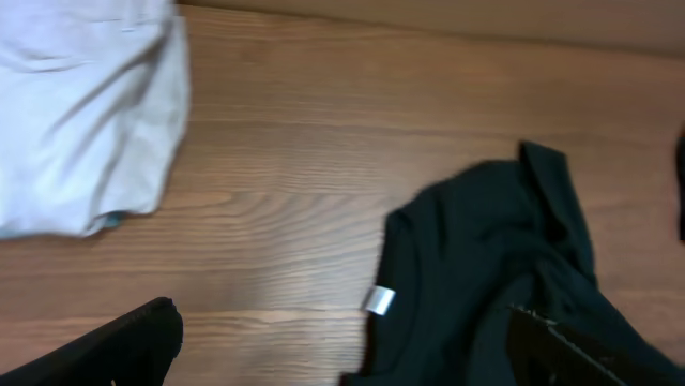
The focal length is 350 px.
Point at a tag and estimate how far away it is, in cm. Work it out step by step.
Pixel: (381, 300)
Edges: (373, 313), (384, 288)
Span in the image = √((384 − 373)² + (313 − 288)²) = 27 px
Real span ≈ 2.8 cm
Depth = focal length × real span ÷ span in the image = 350 × 2.8 ÷ 27 = 36.3 cm
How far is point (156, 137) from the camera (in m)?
0.35
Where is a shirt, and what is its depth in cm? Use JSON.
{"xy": [483, 267], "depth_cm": 39.7}
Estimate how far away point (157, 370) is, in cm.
8.6
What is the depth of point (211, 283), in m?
0.35
